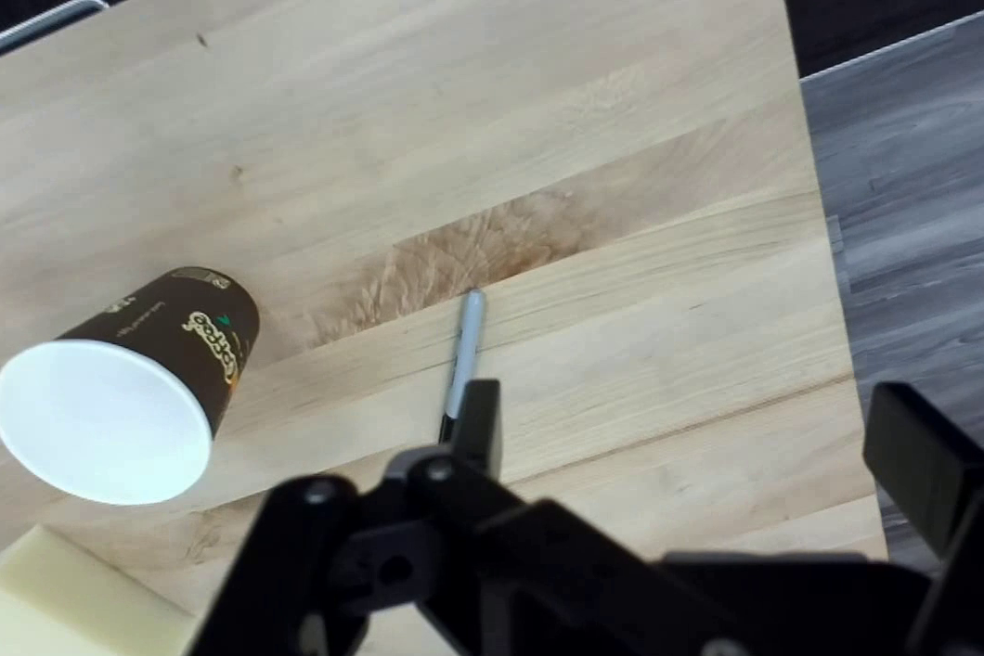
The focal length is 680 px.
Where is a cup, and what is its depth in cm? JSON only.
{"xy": [111, 395], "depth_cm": 29.2}
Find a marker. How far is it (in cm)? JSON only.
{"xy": [474, 302], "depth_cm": 39.3}
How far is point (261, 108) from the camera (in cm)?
34.0
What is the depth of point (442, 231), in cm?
37.7
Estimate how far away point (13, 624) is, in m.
0.425
